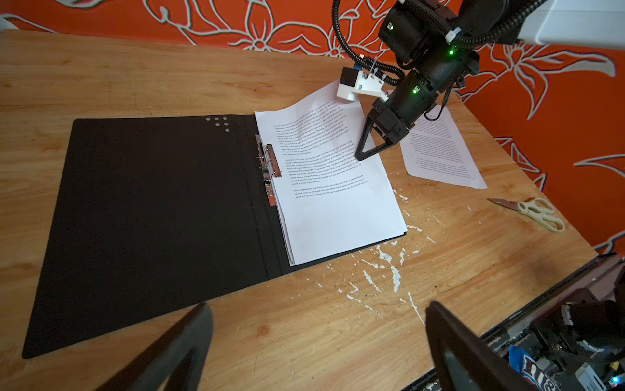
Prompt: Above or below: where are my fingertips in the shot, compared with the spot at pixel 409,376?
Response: above

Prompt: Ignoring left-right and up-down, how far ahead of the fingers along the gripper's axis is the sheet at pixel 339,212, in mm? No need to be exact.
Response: 263

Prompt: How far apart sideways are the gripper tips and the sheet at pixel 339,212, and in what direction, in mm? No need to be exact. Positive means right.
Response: 43

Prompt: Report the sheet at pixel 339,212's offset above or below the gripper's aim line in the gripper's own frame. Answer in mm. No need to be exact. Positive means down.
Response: 120

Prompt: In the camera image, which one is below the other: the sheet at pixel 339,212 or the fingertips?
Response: the fingertips

